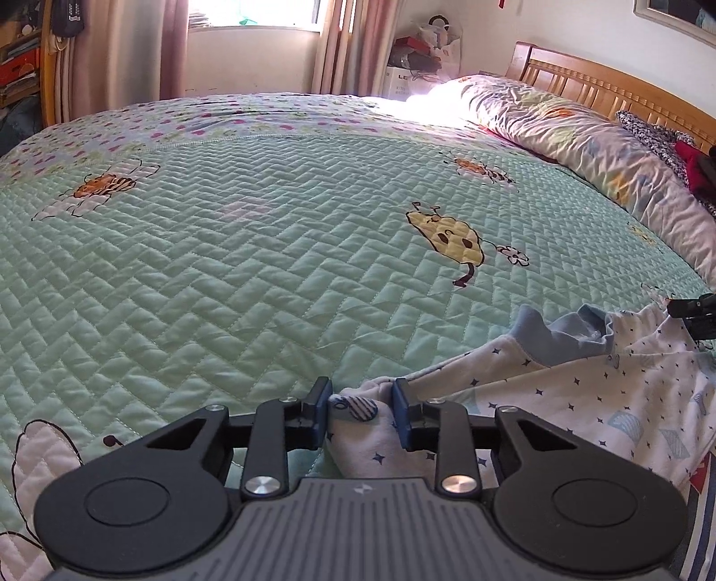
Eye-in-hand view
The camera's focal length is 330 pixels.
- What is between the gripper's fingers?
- Part of a white patterned cloth
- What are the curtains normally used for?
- Covering a window to block light
- distance camera the point at 582,385
Give it in millimetres.
- It's about 159 mm away.
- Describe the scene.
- A dark gripper is holding the edge of a white patterned cloth with blue parts over a bed. The bed has a pale green quilted cover with cartoon designs, and bedding is piled along a wooden headboard. A window with curtains is in the background.
